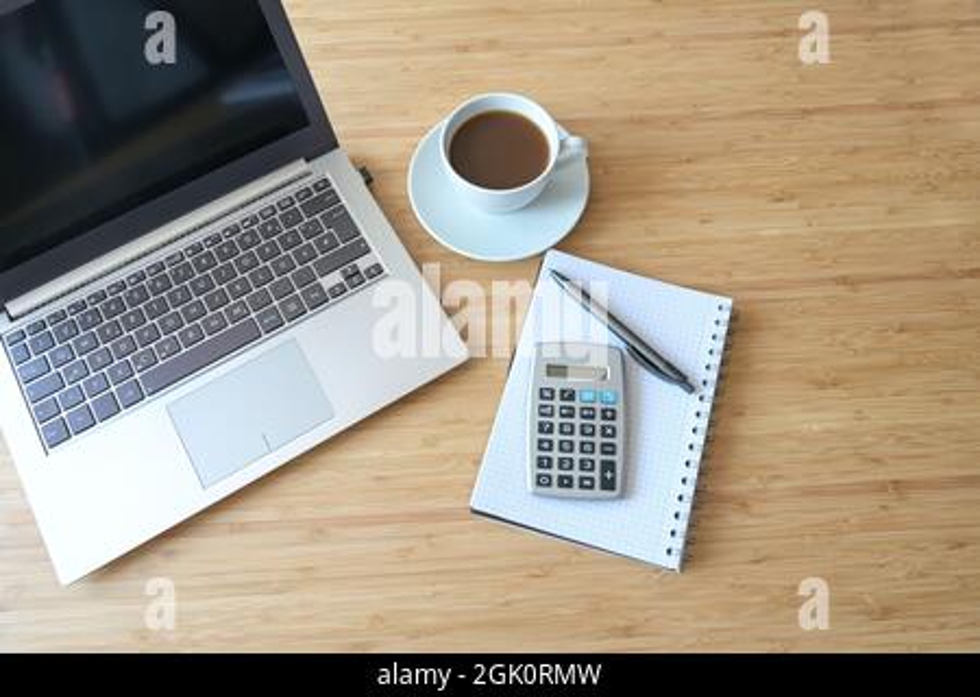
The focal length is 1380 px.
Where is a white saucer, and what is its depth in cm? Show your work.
Pixel: (488, 225)
Edges: (410, 197), (578, 221)
Size in pixels = √((578 - 410)² + (221 - 197)²) = 170 px
Real size ≈ 13.3 cm
Distance from the camera = focal length · real size / size in pixels = 1380 · 13.3 / 170 = 108.0 cm
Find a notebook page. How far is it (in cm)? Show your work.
Pixel: (645, 414)
Edges: (589, 543), (643, 279)
Size in pixels = √((643 - 589)² + (543 - 279)²) = 269 px
Real size ≈ 20.0 cm
Distance from the camera = focal length · real size / size in pixels = 1380 · 20.0 / 269 = 102.6 cm
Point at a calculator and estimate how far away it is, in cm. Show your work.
Pixel: (576, 421)
Edges: (576, 497), (578, 345)
Size in pixels = √((578 - 576)² + (497 - 345)²) = 152 px
Real size ≈ 11.3 cm
Distance from the camera = focal length · real size / size in pixels = 1380 · 11.3 / 152 = 102.6 cm
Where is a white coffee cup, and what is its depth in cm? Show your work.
Pixel: (525, 190)
Edges: (443, 160), (584, 142)
Size in pixels = √((584 - 443)² + (160 - 142)²) = 142 px
Real size ≈ 10.9 cm
Distance from the camera = focal length · real size / size in pixels = 1380 · 10.9 / 142 = 105.9 cm
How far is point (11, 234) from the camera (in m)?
1.012
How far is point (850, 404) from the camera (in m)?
1.038
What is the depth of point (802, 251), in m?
1.081
